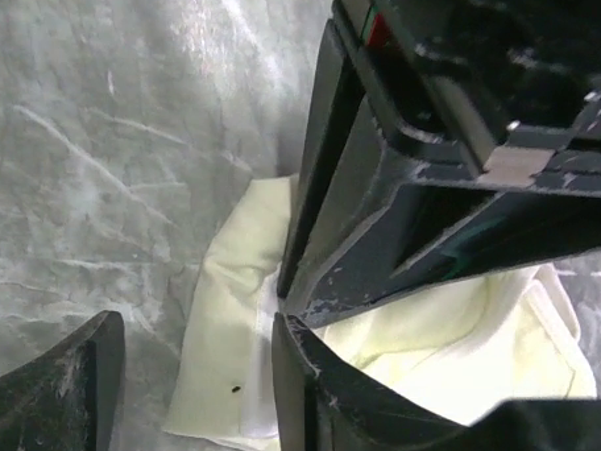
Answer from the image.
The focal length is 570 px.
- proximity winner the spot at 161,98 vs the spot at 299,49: spot at 161,98
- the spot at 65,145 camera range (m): 0.152
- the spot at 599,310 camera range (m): 0.290
